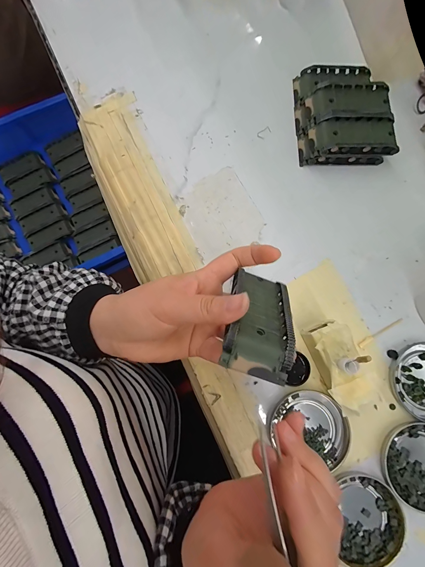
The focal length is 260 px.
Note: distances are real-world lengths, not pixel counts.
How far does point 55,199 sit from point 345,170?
22.44 inches

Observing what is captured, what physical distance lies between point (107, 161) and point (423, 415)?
1.502 ft

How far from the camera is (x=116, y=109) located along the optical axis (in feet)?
1.112

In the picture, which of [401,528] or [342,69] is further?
[342,69]

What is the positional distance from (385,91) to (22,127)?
64.8 cm

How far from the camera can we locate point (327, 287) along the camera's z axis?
29.5 cm

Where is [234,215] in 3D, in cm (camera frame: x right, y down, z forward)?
(2.6, -8.3, 31.2)

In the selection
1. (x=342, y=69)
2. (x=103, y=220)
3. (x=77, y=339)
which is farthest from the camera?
(x=103, y=220)

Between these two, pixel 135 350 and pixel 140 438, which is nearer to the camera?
pixel 135 350

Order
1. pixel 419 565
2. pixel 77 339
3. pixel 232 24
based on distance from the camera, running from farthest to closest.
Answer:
1. pixel 232 24
2. pixel 419 565
3. pixel 77 339

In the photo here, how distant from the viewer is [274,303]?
20.0 cm

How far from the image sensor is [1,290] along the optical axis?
0.251 m

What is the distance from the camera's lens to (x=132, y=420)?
249mm

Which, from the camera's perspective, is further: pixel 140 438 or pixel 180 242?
pixel 180 242

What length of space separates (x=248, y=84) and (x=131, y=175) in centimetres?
20.7

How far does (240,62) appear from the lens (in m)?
0.360

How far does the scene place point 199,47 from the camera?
364 millimetres

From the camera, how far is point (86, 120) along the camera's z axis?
33.8cm

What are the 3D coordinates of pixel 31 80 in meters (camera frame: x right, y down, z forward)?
(-0.467, -0.525, 0.663)

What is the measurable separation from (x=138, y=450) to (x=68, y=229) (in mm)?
475

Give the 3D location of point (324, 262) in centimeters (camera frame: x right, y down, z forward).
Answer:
(13.2, -2.4, 30.1)

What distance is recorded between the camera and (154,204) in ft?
1.013
